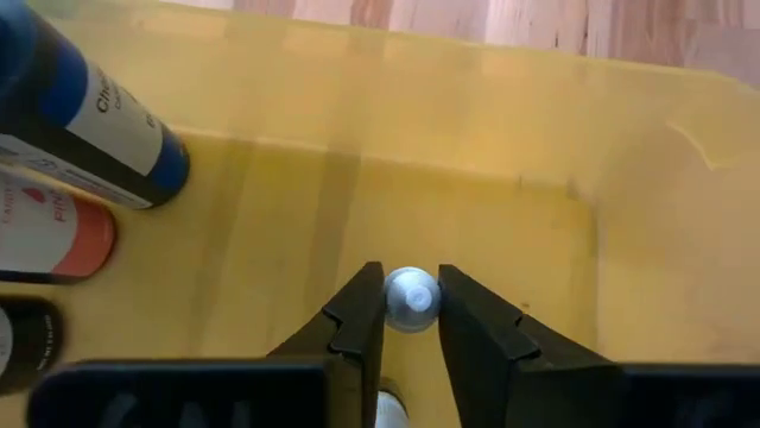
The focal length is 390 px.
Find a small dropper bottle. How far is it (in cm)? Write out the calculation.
Position in the image: (413, 296)
Opposite edges: (413, 266), (413, 332)
Apparent span = 332 - 266 = 66 px
Physical span ≈ 1.6 cm
Distance from the camera = focal length × physical span / apparent span = 390 × 1.6 / 66 = 9.5 cm
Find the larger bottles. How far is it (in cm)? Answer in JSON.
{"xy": [90, 113], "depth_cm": 9.9}
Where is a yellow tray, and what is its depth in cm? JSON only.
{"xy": [618, 226], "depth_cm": 15.4}
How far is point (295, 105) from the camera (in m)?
0.138
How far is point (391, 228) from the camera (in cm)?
15.2
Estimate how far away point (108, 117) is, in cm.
10.6
